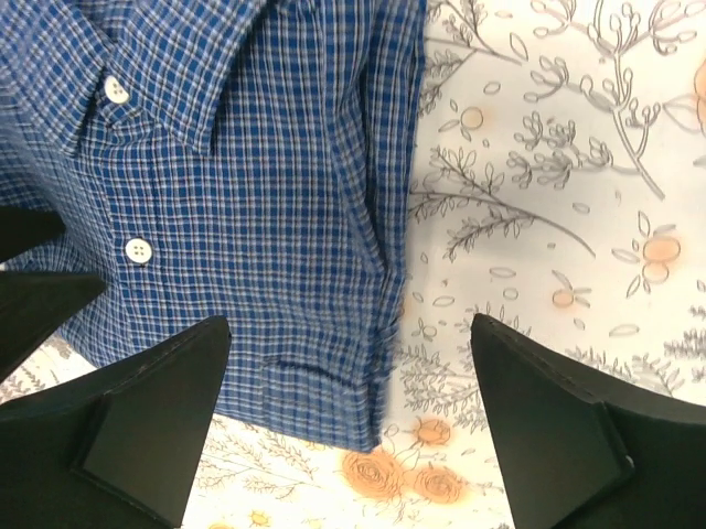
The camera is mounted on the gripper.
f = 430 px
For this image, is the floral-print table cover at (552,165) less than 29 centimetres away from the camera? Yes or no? yes
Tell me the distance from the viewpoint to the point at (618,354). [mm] 195
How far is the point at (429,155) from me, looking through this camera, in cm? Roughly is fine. 19
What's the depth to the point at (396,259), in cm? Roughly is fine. 19
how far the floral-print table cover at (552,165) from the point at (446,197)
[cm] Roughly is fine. 5
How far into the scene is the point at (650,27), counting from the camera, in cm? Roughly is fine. 15
